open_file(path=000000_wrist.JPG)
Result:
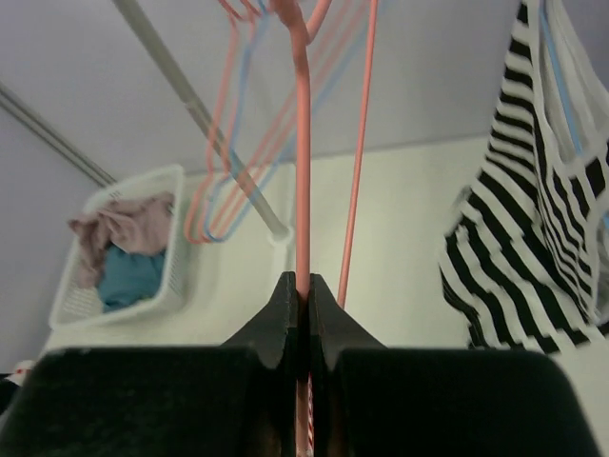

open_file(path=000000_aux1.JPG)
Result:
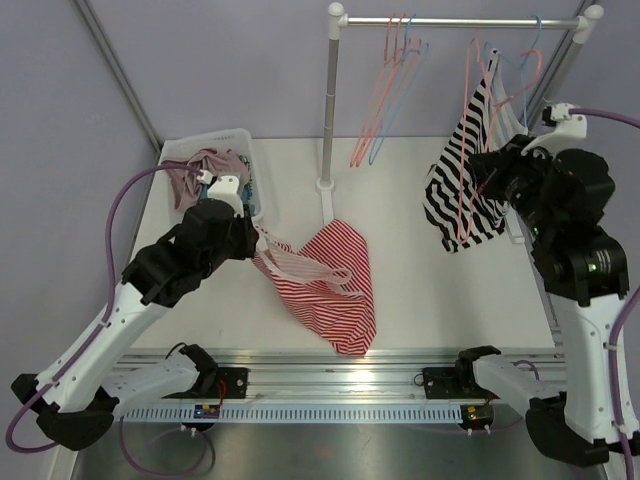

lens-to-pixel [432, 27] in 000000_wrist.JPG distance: 0.55 m
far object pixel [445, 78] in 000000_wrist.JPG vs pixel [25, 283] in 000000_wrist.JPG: Pixel [25, 283] in 000000_wrist.JPG
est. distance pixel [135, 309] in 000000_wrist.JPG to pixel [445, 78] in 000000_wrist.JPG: 0.66 m
